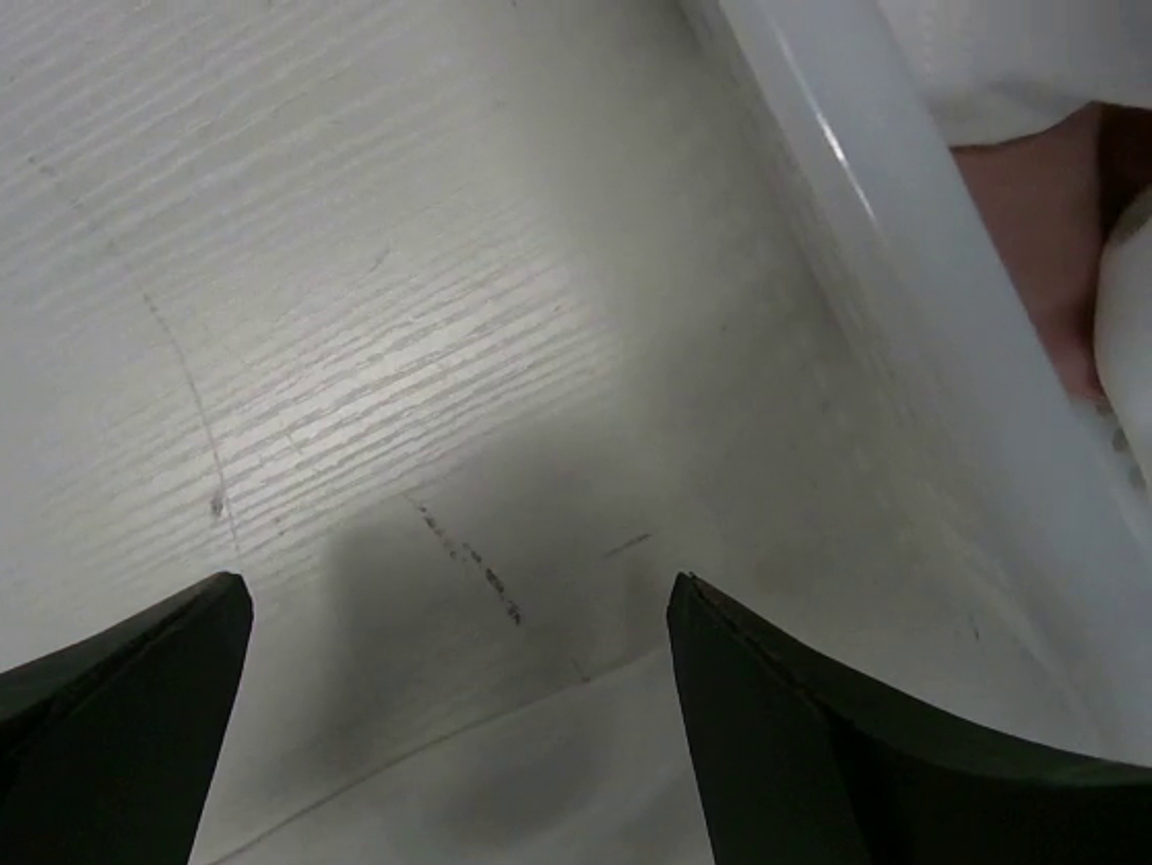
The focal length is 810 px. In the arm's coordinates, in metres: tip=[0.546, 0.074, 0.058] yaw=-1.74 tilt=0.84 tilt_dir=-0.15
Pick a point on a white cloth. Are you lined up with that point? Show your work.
White cloth: at (1002, 67)
Where the gripper would land, going straight down: (469, 570)
Gap right in the image ≈ 0.091 m
Gap up in the image ≈ 0.092 m
Image right, in the arm's axes = (cos(yaw), sin(yaw)) = (cos(-1.74), sin(-1.74)) = (-0.168, -0.986)
Image up, in the arm's axes = (-sin(yaw), cos(yaw)) = (0.986, -0.168)
Move = gap right × image right + gap up × image up = 0.091 × (-0.168, -0.986) + 0.092 × (0.986, -0.168) = (0.075, -0.105) m
New position = tip + move = (0.546, 0.074) + (0.075, -0.105) = (0.621, -0.031) m
Distance to move = √(0.075² + (-0.105)²) = 0.129 m
Lined up (within 0.02 m)? 0.129 ≥ 0.02, so no
